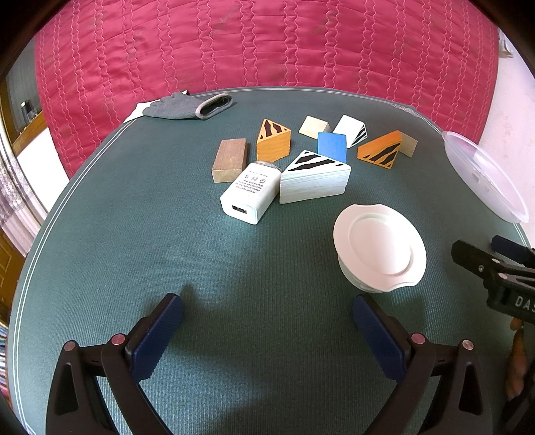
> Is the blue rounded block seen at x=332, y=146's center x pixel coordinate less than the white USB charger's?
No.
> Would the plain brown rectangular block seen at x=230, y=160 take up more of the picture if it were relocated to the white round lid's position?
Yes.
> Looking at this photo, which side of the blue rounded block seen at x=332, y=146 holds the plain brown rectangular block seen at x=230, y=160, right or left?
Left.
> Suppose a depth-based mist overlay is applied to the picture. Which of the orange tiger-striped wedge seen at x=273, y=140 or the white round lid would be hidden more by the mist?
The orange tiger-striped wedge.
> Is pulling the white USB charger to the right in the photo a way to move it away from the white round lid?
No.
